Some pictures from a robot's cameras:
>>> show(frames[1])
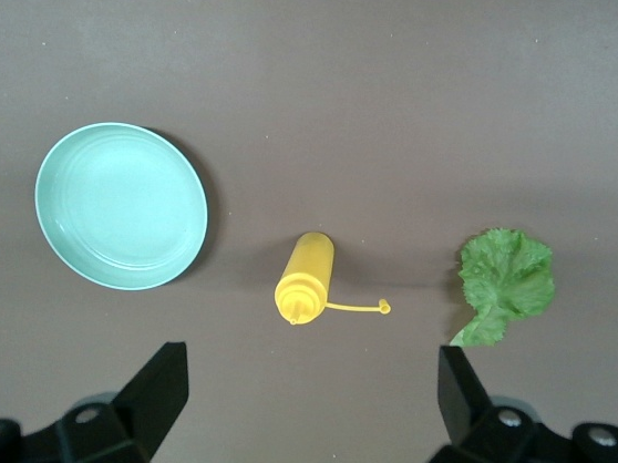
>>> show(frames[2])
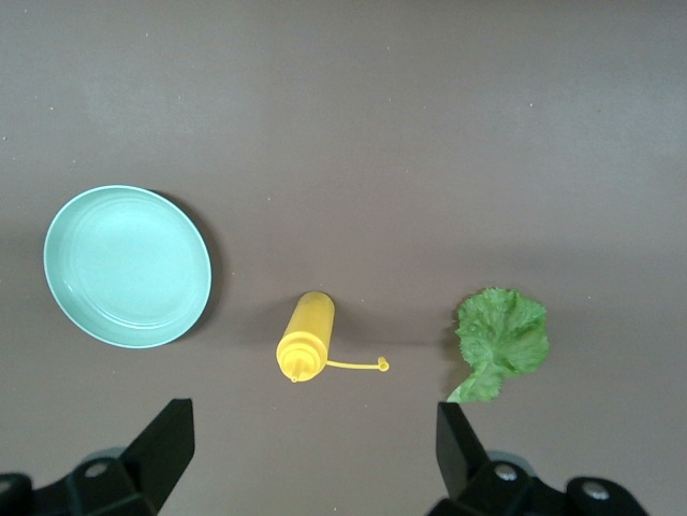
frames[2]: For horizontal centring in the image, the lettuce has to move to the left.
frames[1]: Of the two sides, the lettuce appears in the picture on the right.
